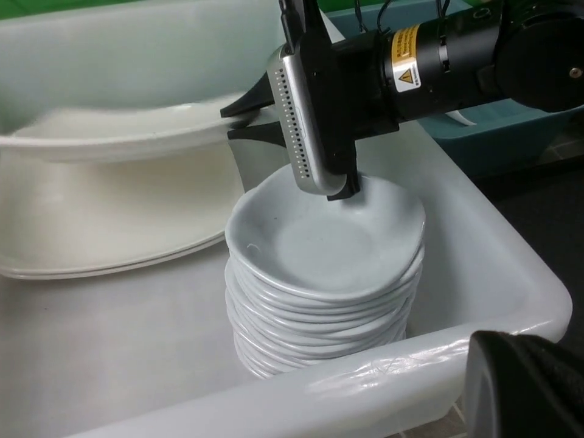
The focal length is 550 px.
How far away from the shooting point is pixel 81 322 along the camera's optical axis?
47.8 centimetres

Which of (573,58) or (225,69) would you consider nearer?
(573,58)

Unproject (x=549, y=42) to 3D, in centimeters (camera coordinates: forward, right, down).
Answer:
(27.3, 12.8, -8.8)

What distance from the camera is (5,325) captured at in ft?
1.568

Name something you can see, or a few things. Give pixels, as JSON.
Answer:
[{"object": "plate", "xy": [114, 131]}]

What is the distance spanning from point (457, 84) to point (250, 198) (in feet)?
0.552

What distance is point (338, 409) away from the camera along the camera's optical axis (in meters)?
0.259

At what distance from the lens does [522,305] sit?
31.0cm

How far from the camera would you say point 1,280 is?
0.512 metres

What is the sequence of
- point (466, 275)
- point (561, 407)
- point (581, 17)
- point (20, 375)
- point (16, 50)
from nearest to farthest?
point (561, 407), point (581, 17), point (466, 275), point (20, 375), point (16, 50)

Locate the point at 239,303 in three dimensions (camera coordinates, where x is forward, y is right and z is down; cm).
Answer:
(37.2, -3.5, 5.7)

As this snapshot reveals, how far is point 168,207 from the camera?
55.7 cm

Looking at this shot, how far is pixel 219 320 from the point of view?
1.558 ft

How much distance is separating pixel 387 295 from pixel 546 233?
27.2cm

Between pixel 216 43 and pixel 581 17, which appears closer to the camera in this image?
pixel 581 17

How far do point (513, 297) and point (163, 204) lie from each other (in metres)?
0.356

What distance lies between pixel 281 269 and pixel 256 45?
368mm

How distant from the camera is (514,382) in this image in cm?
9.1
